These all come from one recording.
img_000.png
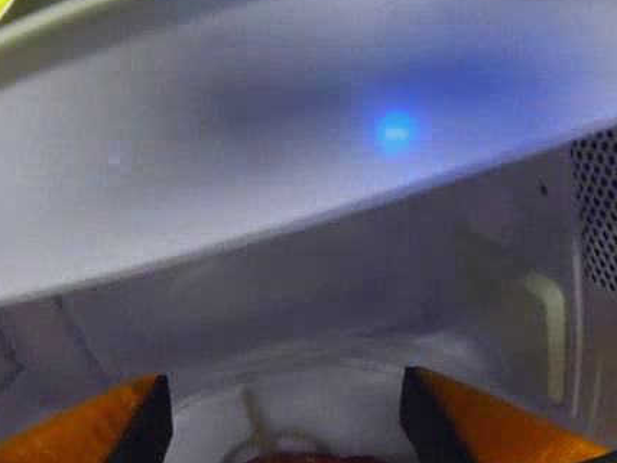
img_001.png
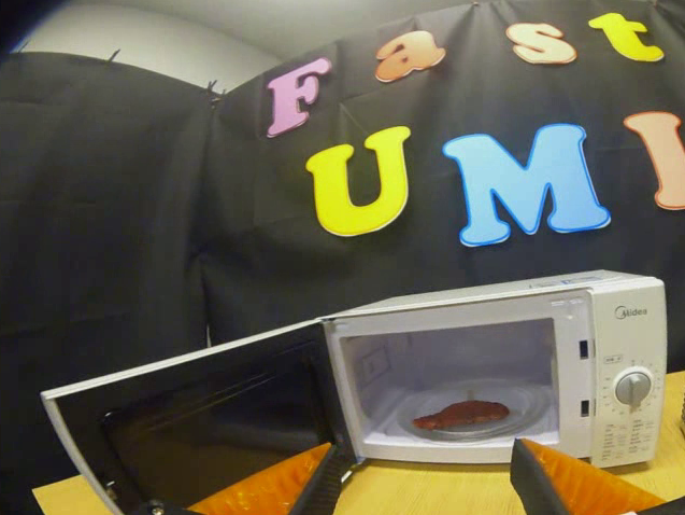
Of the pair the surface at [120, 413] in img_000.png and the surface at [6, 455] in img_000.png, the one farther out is the surface at [120, 413] in img_000.png.
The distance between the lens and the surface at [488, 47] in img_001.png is 0.754 m.
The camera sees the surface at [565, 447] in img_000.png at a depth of 0.094 m.
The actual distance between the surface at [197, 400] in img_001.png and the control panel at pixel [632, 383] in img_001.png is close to 0.355 m.
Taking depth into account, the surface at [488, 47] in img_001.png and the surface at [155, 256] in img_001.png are 1.159 m apart.
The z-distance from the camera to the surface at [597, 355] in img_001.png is 0.232 m.
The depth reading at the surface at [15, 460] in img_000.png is 0.087 m.
